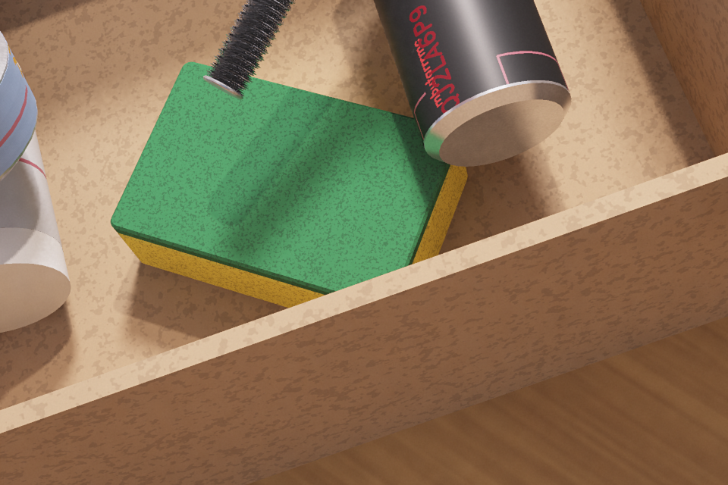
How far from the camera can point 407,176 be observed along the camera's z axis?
1.660 ft

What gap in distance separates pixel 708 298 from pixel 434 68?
4.85 inches

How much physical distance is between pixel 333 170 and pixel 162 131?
0.228 ft

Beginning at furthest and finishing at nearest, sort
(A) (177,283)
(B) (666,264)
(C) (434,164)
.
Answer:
(A) (177,283)
(C) (434,164)
(B) (666,264)

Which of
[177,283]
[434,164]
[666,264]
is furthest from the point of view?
[177,283]

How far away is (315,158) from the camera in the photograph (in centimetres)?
51.6

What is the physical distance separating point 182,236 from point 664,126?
0.614 feet

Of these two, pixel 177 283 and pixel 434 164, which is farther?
pixel 177 283

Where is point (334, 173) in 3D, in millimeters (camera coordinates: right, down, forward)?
(-11, -25, 512)

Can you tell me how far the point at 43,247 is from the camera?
517 millimetres

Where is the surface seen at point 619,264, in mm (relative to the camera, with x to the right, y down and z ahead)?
(79, 7, 432)

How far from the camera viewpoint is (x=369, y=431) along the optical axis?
50.0cm

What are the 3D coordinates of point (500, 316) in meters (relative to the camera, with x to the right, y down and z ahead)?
(0.043, 0.023, 0.440)

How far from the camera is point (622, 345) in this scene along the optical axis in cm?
49.9

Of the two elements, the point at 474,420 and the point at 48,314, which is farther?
the point at 48,314

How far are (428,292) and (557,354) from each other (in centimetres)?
9.7

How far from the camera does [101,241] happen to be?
0.559 m

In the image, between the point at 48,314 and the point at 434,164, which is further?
the point at 48,314

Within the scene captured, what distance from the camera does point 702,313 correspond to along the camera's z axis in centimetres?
49.5

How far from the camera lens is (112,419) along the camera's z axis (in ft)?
1.379

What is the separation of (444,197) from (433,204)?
12 mm

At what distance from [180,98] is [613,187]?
0.548ft

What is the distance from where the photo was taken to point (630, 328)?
1.595 ft
